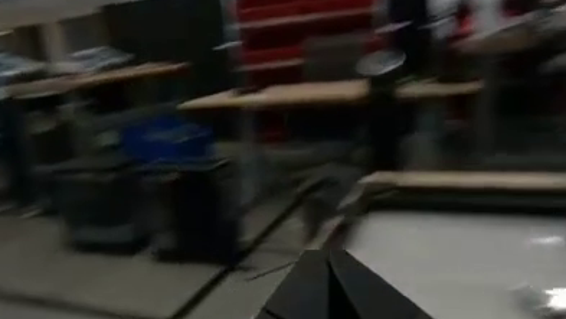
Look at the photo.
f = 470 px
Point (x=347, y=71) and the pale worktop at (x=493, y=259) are 9.8 feet apart.
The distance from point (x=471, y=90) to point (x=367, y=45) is 3.5 feet.
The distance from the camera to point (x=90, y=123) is 11.0 feet.
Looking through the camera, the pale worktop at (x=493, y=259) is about 1.5 feet away.
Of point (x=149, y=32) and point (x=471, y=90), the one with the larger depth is point (x=149, y=32).
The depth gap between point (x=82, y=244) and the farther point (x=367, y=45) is 1.9 feet.
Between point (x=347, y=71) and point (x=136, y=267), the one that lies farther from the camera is point (x=347, y=71).
